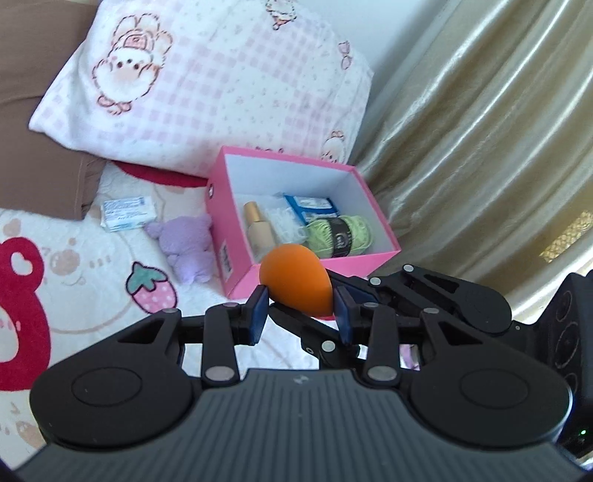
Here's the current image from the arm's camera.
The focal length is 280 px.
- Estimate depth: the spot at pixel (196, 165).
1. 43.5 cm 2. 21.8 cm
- 1. 43.5 cm
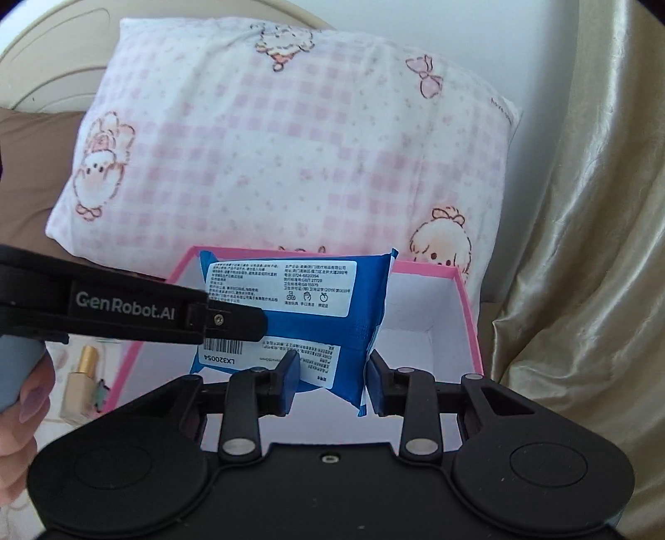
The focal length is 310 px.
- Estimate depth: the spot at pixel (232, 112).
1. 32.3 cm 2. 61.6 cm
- 1. 32.3 cm
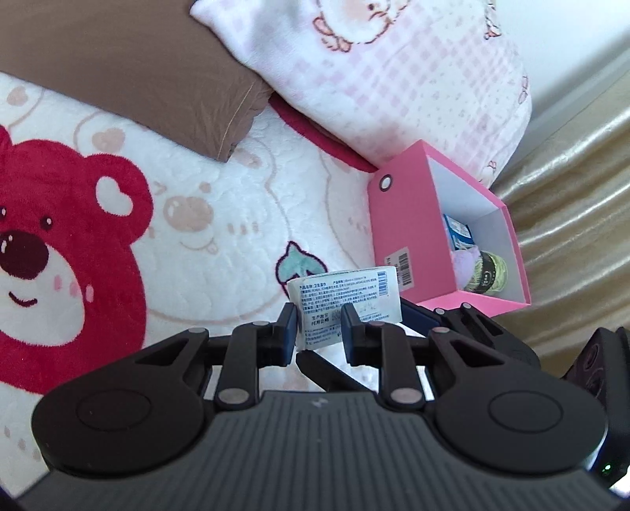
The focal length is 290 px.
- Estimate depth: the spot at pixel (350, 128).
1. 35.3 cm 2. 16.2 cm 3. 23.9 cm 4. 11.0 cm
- 1. 35.3 cm
